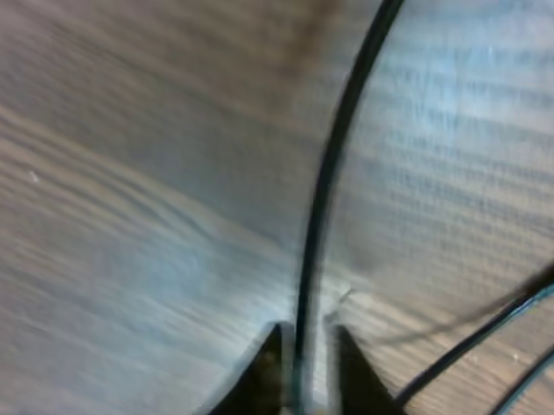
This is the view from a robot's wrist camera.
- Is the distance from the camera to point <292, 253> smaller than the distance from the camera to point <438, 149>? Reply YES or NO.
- NO
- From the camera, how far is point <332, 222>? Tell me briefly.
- Roughly 15.6 cm from the viewpoint.
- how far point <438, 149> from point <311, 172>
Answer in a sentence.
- The distance is about 5.0 cm.
